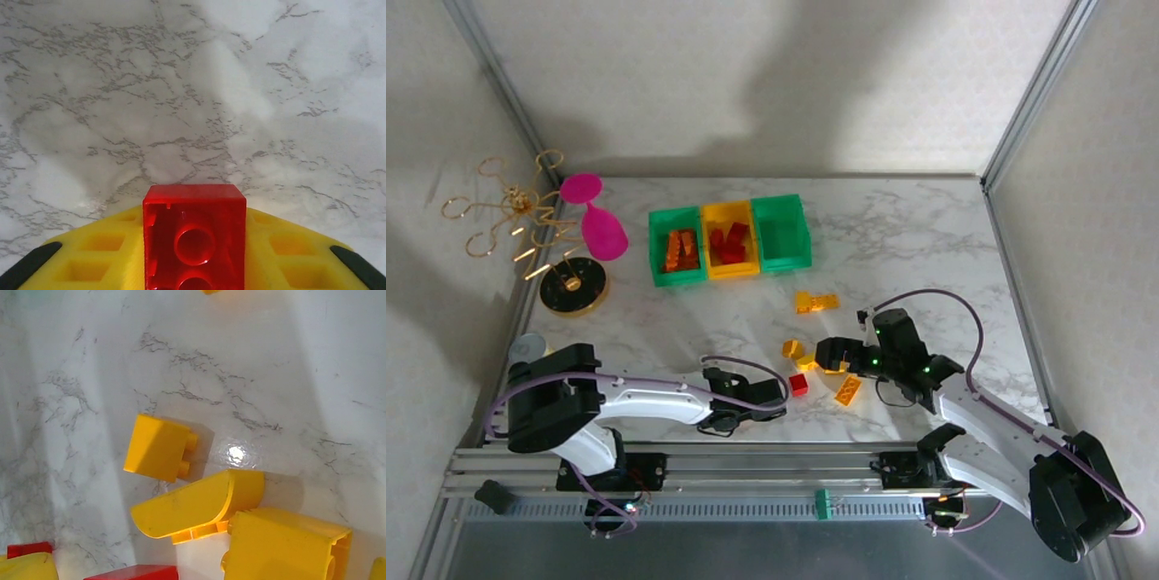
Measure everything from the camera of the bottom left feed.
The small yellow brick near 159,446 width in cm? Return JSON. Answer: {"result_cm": 4}
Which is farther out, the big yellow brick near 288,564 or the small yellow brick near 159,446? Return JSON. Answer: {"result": "small yellow brick"}
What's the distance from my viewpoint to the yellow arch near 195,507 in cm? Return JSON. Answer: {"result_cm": 14}
